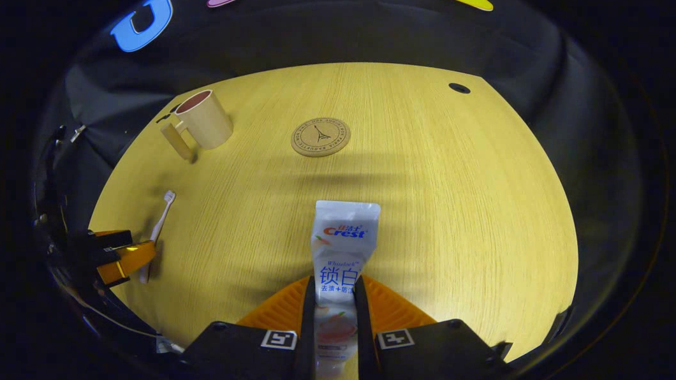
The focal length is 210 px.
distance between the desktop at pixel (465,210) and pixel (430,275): 10 cm.
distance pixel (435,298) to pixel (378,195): 16 cm.
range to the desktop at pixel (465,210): 22 cm.
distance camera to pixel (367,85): 41 cm.
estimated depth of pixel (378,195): 25 cm.
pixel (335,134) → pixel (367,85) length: 21 cm.
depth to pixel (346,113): 35 cm.
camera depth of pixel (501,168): 25 cm.
